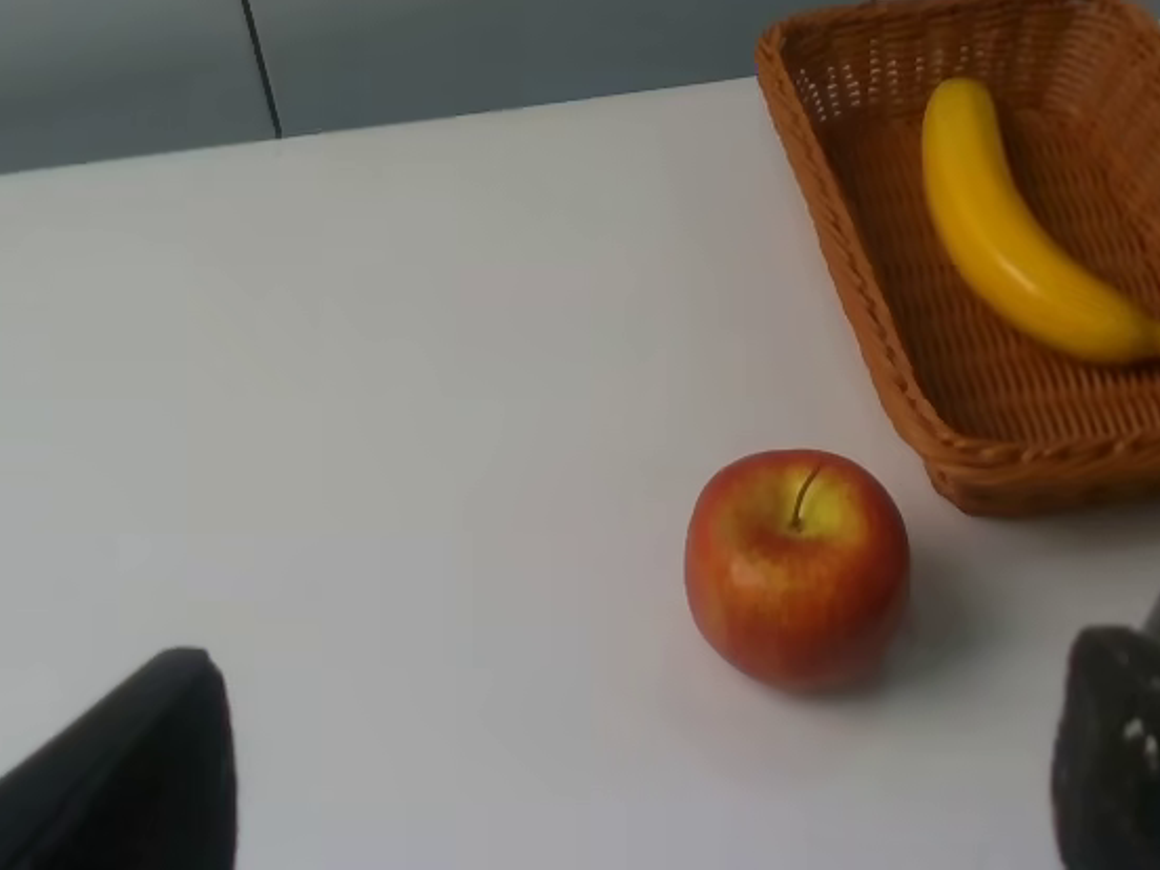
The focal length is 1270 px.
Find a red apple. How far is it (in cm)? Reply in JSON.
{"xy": [797, 564], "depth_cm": 41.8}
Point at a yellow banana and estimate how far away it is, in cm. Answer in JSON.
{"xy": [1022, 230], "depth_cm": 54.9}
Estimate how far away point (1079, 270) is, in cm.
54.0
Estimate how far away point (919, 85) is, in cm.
64.5
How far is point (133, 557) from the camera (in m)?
0.498
